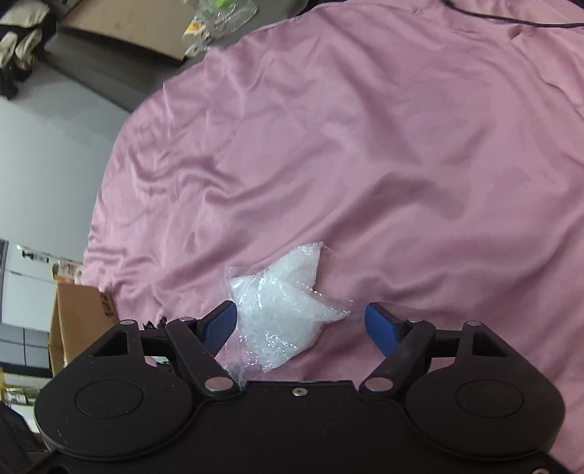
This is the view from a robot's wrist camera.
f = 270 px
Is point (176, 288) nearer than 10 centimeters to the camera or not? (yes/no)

No

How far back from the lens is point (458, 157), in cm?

14.1 centimeters

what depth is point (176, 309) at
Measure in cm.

23.2 centimeters

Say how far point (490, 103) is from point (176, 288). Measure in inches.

12.0 inches

